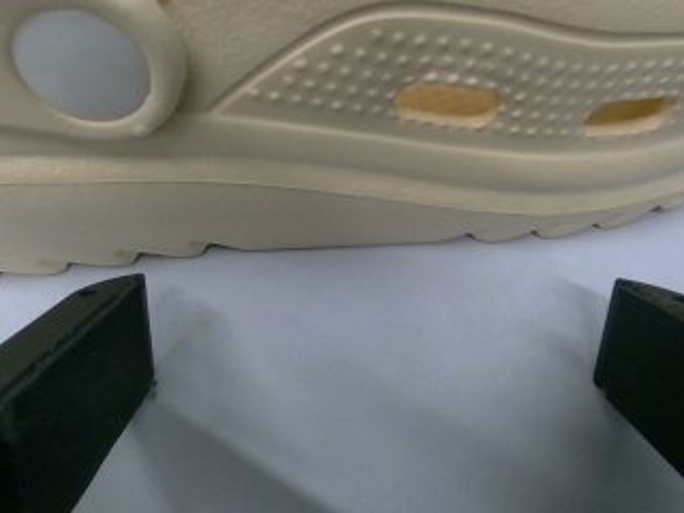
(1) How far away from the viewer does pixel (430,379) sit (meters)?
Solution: Looks like 0.117 meters.
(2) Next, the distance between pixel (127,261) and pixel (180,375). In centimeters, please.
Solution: Estimated: 3.1 centimeters.
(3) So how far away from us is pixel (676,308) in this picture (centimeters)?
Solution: Roughly 7.5 centimeters from the viewpoint.
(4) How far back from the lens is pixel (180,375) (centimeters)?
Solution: I'd say 11.5 centimeters.
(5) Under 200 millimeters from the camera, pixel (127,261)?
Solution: yes
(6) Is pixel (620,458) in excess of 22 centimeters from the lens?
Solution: no
